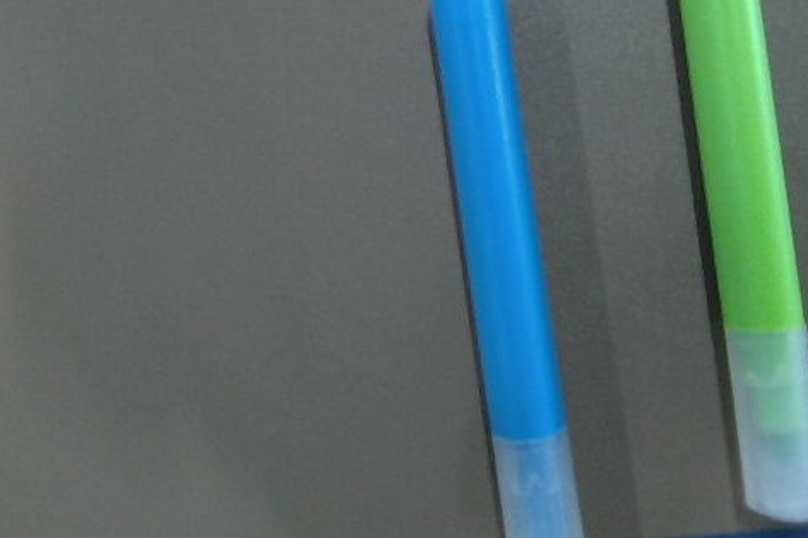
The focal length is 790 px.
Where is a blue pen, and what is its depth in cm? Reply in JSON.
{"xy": [536, 485], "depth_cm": 15.4}
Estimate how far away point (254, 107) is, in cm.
17.9
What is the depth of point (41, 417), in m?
0.178
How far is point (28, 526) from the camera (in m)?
0.176
